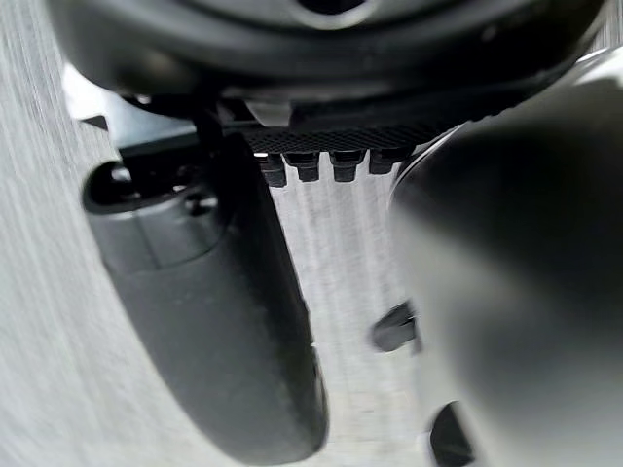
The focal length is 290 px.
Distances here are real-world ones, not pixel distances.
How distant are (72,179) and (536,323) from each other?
833 mm

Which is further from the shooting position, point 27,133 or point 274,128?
point 27,133

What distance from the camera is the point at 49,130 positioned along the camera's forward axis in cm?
62.9

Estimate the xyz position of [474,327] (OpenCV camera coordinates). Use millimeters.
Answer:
(59, 33, 111)

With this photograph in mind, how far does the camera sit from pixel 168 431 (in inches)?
29.89

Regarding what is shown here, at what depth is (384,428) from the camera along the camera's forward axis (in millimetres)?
669

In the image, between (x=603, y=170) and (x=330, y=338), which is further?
(x=330, y=338)

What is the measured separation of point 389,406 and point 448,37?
29.26 inches

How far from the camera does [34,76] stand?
1.997 feet

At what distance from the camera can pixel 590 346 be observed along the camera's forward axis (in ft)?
0.303

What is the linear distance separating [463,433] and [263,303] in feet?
0.366

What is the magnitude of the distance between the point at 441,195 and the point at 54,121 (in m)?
0.822

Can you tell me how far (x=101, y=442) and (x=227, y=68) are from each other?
112.8 cm

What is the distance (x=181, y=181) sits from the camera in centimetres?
5.2

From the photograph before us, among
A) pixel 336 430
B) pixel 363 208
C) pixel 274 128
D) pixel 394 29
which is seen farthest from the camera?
pixel 336 430

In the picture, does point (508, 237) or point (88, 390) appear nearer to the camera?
point (508, 237)

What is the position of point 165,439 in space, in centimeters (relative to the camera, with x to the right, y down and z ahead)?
(-39.1, 52.0, 76.7)

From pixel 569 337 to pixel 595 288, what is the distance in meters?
0.019

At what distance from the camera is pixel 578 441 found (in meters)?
0.120

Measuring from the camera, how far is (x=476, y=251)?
4.48 inches

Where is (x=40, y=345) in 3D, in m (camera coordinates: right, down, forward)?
(-0.727, 0.280, 0.768)

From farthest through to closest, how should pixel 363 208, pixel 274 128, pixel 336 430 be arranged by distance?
pixel 336 430 > pixel 363 208 > pixel 274 128

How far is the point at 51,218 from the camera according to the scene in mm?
674
